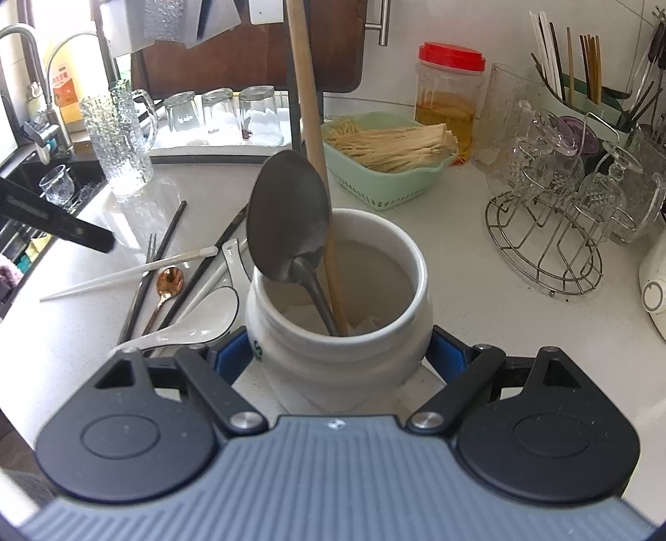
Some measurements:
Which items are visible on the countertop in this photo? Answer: The countertop holds a white pot, several utensils, glassware, a green basket, a wire rack and a plastic container of amber contents.
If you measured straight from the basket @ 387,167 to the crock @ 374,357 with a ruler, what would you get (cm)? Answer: 24.7 centimetres
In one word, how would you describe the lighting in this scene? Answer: Bright
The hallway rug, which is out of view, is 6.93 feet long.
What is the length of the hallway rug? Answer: The hallway rug is 6.93 feet long.
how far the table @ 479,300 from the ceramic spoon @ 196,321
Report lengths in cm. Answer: 24.7 centimetres
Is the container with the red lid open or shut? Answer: The container with the red lid is shut.
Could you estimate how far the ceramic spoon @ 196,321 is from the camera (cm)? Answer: 23.5 centimetres
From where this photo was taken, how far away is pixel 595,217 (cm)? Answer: 27.0 centimetres
